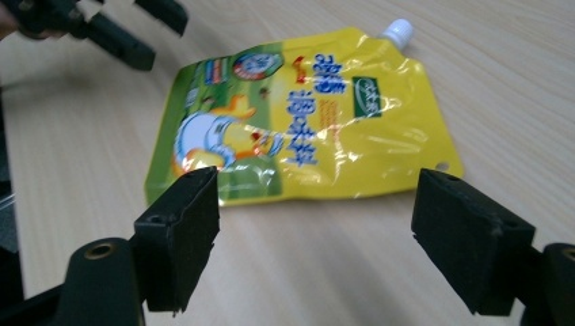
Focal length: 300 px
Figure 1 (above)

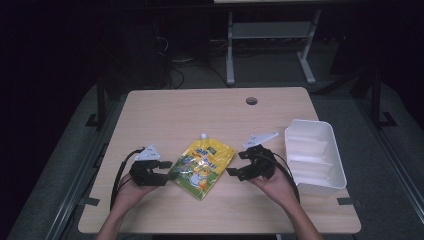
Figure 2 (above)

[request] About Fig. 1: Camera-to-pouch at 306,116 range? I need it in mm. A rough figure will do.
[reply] 204 millimetres
